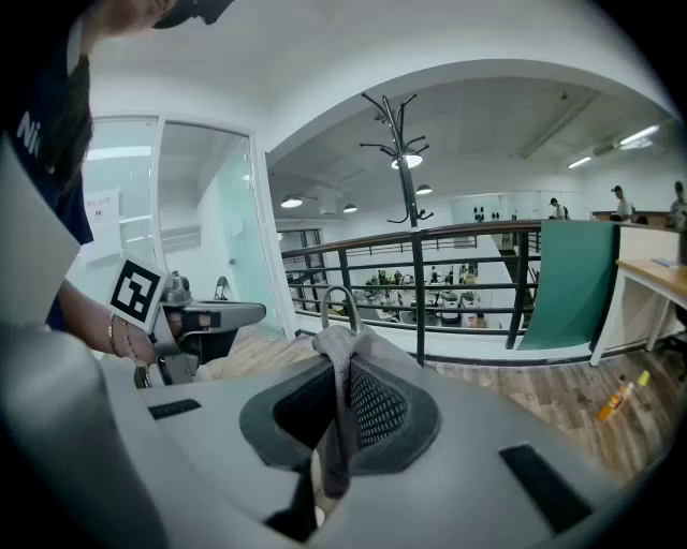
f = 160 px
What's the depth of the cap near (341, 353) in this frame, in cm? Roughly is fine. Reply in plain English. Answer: The cap near (341, 353) appears at a camera distance of 9 centimetres.
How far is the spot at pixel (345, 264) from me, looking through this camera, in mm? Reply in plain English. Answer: The distance between the lens and the spot at pixel (345, 264) is 1420 millimetres.
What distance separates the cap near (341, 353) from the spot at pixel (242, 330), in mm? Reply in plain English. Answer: The distance of the cap near (341, 353) from the spot at pixel (242, 330) is about 2619 millimetres.
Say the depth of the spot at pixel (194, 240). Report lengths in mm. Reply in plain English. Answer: From the lens, the spot at pixel (194, 240) is about 2865 millimetres away.
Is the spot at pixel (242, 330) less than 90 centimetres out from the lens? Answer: no
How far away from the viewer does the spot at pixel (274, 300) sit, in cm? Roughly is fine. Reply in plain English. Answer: The distance from the camera to the spot at pixel (274, 300) is 164 centimetres.
